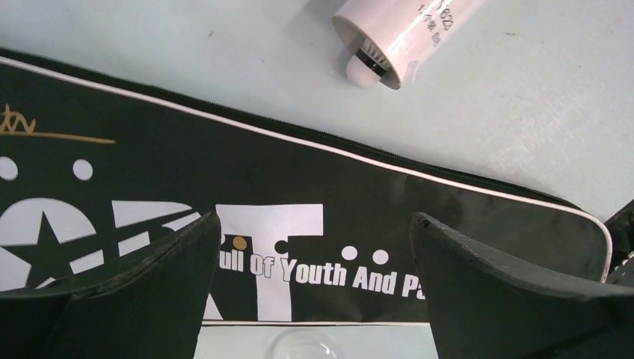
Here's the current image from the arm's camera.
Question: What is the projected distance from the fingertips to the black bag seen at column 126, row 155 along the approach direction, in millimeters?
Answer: ~91 mm

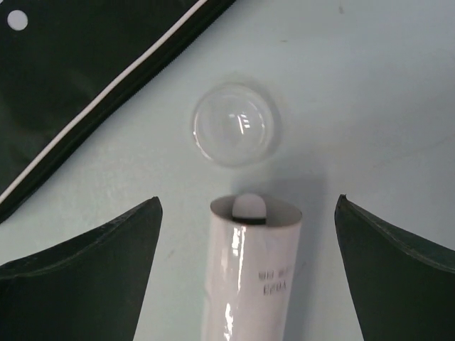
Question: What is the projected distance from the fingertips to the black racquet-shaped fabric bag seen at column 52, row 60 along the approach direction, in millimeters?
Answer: ~101 mm

